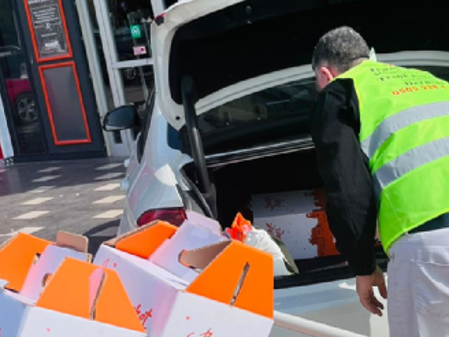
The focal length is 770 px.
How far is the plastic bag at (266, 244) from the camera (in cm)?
302.7
